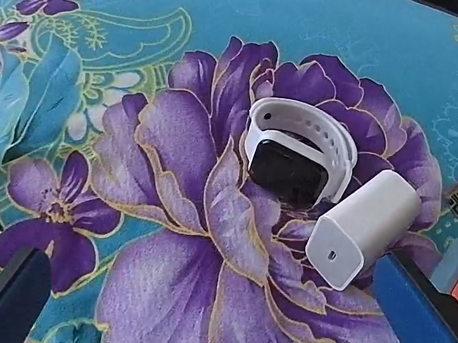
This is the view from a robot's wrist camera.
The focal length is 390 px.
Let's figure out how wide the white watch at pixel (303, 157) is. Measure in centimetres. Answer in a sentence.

From the image, the width of the white watch at pixel (303, 157) is estimated at 5.3 centimetres.

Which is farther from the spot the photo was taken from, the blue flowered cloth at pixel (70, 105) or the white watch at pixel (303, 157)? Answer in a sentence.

Between the blue flowered cloth at pixel (70, 105) and the white watch at pixel (303, 157), the one lying at greater depth is the blue flowered cloth.

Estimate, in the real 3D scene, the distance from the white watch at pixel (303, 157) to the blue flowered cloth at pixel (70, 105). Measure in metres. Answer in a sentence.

The Euclidean distance from the white watch at pixel (303, 157) to the blue flowered cloth at pixel (70, 105) measures 0.134 metres.

